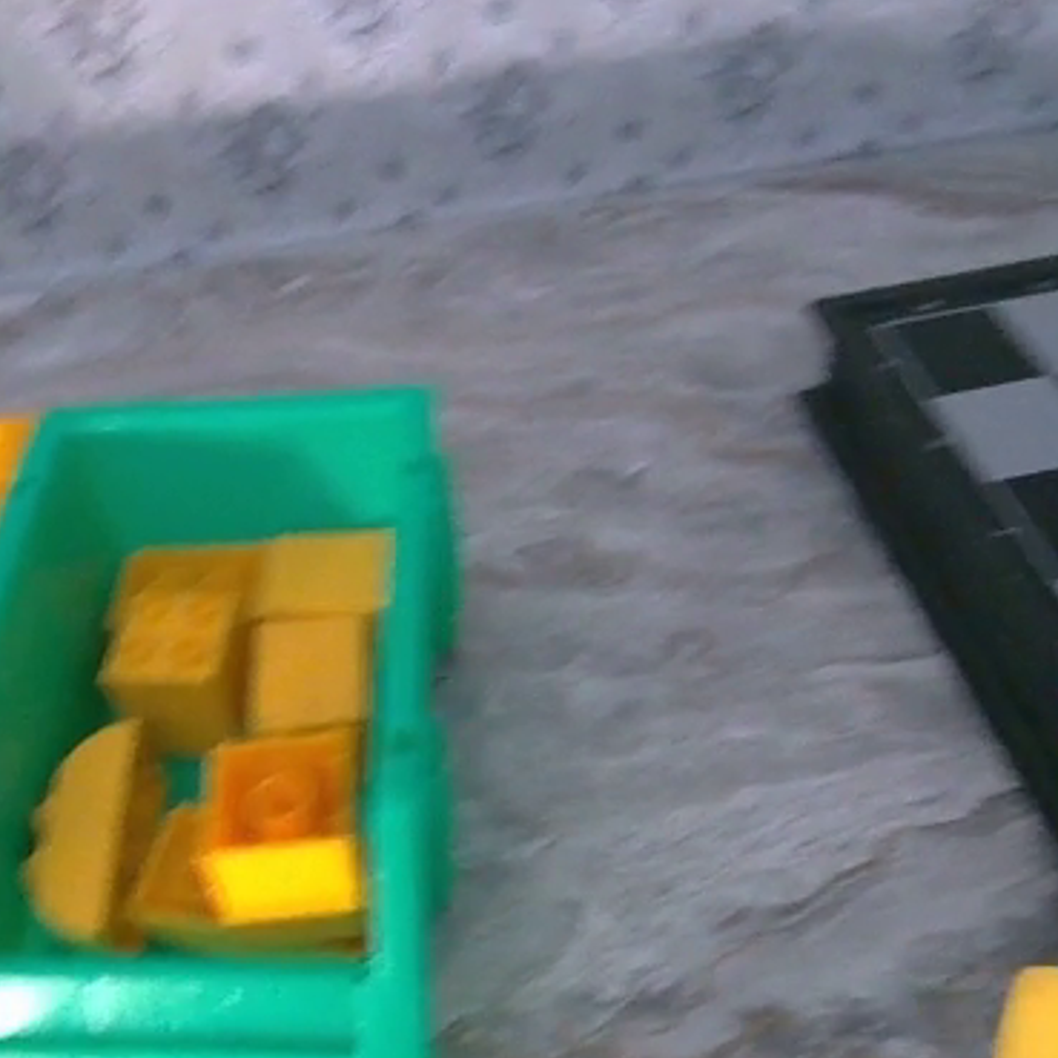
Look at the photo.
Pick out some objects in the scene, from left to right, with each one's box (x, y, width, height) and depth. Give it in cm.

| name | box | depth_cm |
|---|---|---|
| yellow toy block | [23, 720, 140, 220] | 28.9 |
| yellow toy block | [97, 588, 144, 166] | 31.4 |
| yellow toy block | [106, 545, 155, 89] | 34.9 |
| yellow toy block | [126, 806, 235, 152] | 28.6 |
| yellow toy block | [195, 728, 169, 212] | 24.9 |
| yellow toy block | [247, 616, 123, 118] | 31.6 |
| yellow toy block | [252, 530, 141, 89] | 33.8 |

